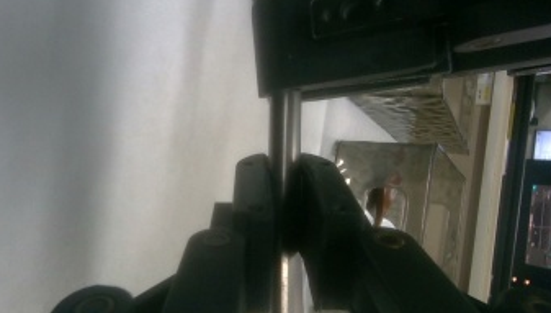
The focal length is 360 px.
the spot at pixel (371, 154)-the spot at pixel (329, 31) closer to camera	The spot at pixel (329, 31).
nearer of the spot at pixel (182, 97) and the spot at pixel (488, 138)	The spot at pixel (182, 97).
range the spot at pixel (290, 294) to the spot at pixel (182, 97)	102 mm.
